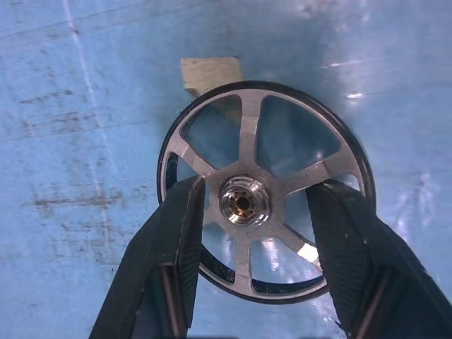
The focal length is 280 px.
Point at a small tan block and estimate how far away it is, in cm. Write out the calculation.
Position in the image: (210, 73)
Edges: (182, 77), (242, 75)
Size in the image = √((242 - 182)² + (77 - 75)²) = 60 px
Actual size ≈ 2.5 cm
Depth = focal length · actual size / size in the image = 280 · 2.5 / 60 = 11.7 cm
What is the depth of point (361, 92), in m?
0.10
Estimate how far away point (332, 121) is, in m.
0.10
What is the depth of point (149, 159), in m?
0.13
